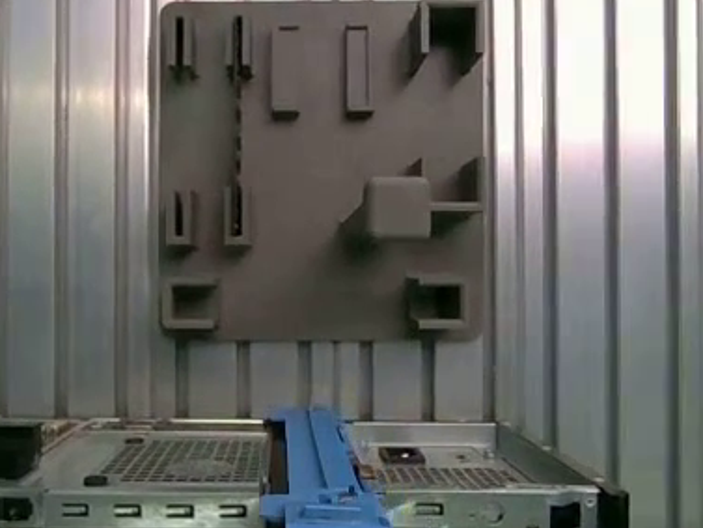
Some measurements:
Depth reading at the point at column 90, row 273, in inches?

18.2 inches

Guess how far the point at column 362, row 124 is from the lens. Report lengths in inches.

18.6 inches

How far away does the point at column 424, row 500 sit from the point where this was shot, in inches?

12.1 inches

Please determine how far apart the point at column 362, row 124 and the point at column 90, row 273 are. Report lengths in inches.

7.8 inches

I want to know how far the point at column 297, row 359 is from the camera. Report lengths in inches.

18.6 inches

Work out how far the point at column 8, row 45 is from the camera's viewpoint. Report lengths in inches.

18.3 inches

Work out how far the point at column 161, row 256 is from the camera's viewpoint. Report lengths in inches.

18.0 inches

